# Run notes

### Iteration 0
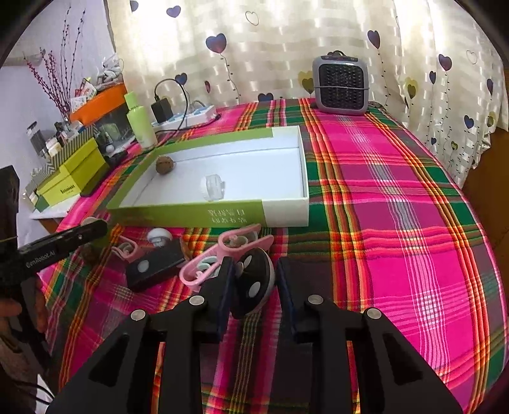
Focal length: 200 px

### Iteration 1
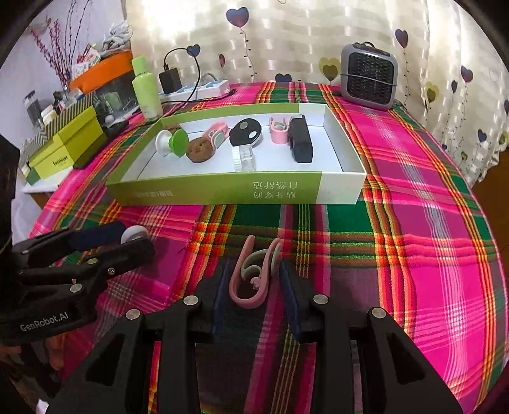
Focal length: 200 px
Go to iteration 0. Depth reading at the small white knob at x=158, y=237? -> 173 mm
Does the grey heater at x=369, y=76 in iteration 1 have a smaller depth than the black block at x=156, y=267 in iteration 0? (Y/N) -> N
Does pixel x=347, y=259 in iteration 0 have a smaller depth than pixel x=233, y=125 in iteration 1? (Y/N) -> Y
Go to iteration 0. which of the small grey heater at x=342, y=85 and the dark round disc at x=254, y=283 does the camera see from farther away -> the small grey heater
